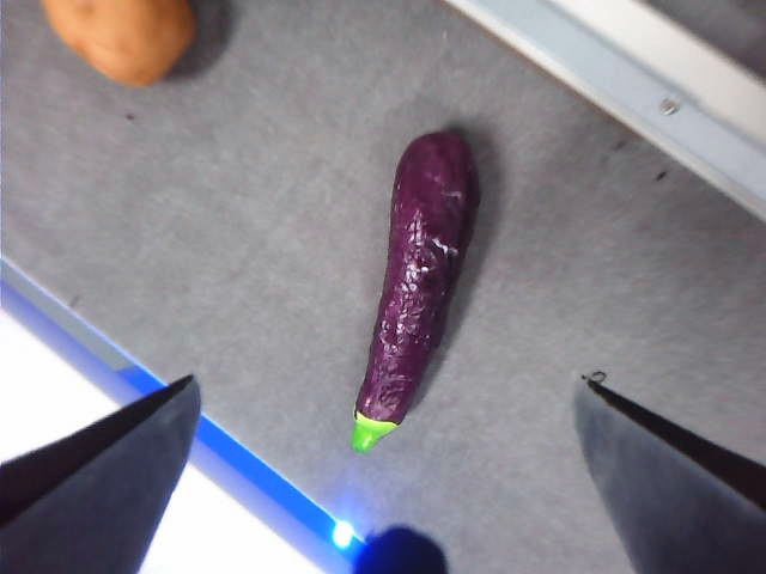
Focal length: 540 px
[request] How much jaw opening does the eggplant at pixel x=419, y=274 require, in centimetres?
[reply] 3.4 cm.
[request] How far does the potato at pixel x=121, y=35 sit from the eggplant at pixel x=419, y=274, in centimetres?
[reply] 17.4 cm.
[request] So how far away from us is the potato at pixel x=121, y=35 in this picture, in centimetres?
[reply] 24.5 cm.
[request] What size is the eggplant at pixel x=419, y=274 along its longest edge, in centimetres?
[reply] 15.5 cm.
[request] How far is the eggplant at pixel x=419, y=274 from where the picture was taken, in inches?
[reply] 10.1 in.
